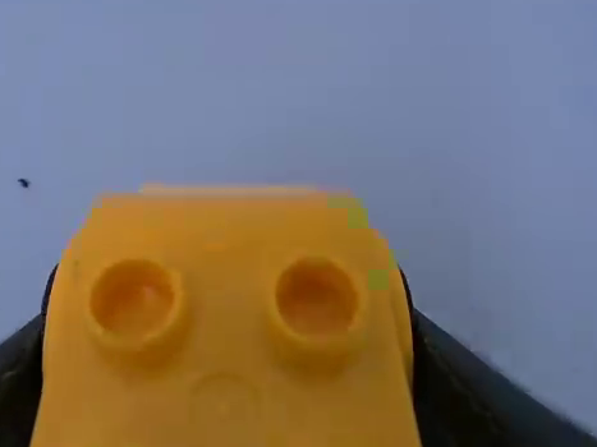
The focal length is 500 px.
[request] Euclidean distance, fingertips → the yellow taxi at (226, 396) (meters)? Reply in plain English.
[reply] approx 0.028 m
